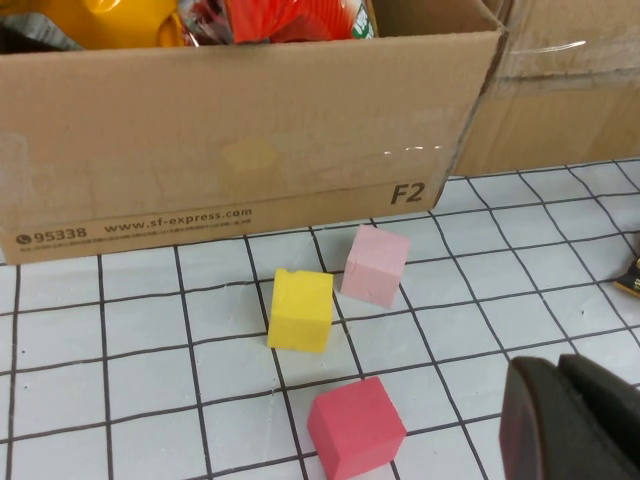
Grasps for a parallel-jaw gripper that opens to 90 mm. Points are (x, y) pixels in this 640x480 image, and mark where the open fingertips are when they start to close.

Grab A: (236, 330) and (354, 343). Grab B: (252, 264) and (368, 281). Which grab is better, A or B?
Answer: A

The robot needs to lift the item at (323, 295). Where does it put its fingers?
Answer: [[252, 314], [341, 325]]

